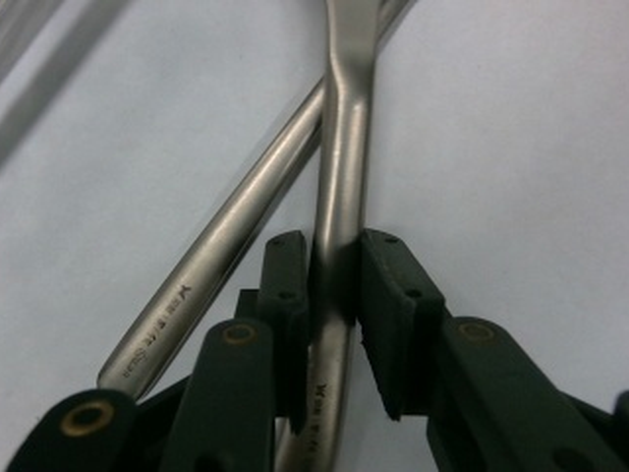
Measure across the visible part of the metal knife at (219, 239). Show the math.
True size ≈ 1.2 cm
Edges: (204, 228), (241, 256)
Size in pixels = √((241 - 204)² + (256 - 228)²) = 46 px
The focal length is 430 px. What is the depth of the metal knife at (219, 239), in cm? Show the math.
Distance = focal length × true size / size in pixels = 430 × 1.2 / 46 = 11.2 cm
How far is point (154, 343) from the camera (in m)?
0.11
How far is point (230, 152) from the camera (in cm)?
10.9
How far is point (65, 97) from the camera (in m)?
0.11
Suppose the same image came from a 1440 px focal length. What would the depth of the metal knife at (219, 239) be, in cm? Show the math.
Distance = focal length × true size / size in pixels = 1440 × 1.2 / 46 = 37.6 cm
